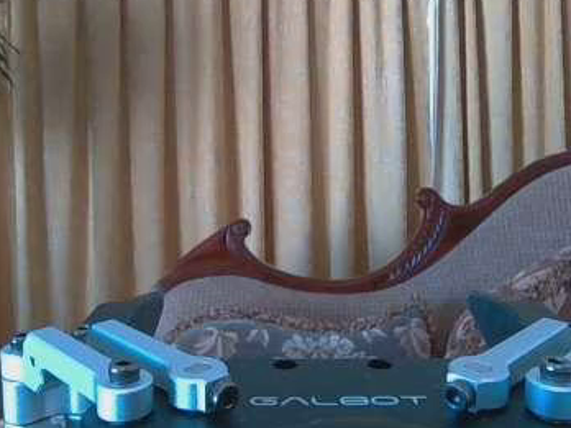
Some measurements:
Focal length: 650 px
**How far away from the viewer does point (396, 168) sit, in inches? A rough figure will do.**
About 95 inches

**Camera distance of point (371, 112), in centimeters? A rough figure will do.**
About 242 centimeters

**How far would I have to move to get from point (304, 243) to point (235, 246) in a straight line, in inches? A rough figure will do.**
About 22 inches

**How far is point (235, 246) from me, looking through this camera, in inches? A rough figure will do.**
About 77 inches

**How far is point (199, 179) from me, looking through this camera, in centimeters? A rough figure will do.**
About 245 centimeters

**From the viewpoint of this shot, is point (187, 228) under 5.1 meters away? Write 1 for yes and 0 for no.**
1

